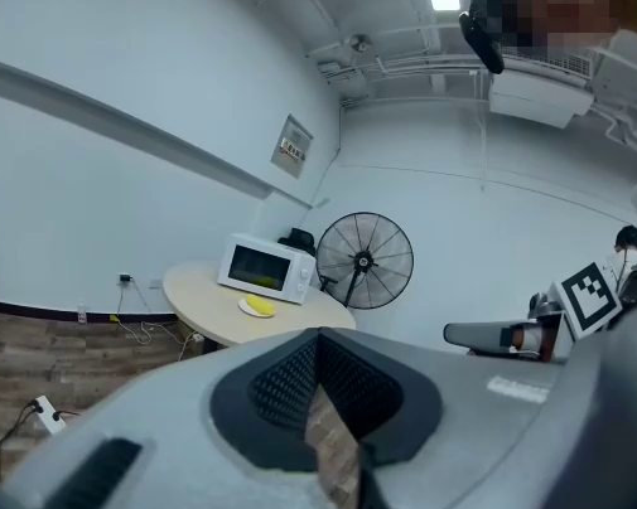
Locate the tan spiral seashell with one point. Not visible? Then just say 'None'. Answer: None
